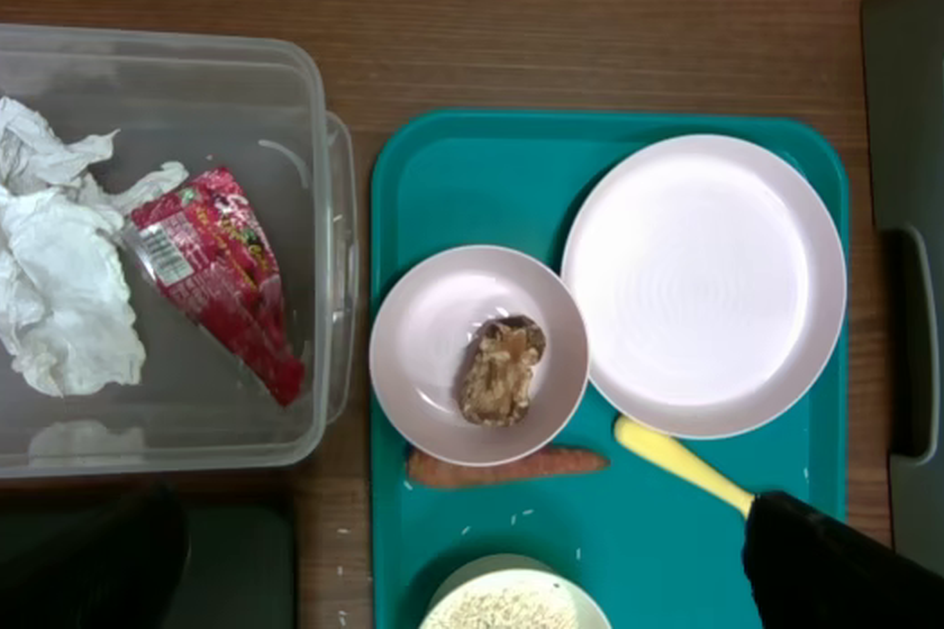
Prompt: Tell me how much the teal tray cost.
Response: I can't tell the tray's price from the photo.

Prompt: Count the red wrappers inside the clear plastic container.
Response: There is one red wrapper in the clear container.

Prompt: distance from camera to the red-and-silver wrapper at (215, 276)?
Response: The depth is 32.7 centimeters.

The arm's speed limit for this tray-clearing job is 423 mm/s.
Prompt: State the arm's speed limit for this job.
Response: The arm's speed limit is 423 mm/s.

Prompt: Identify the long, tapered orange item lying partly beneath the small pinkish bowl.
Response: It looks like a carrot.

